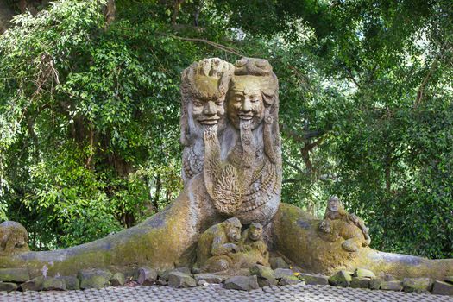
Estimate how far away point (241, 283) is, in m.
5.33
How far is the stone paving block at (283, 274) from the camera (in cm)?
558.6
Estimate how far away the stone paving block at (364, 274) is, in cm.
565.2
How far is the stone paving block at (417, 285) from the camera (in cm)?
549.2
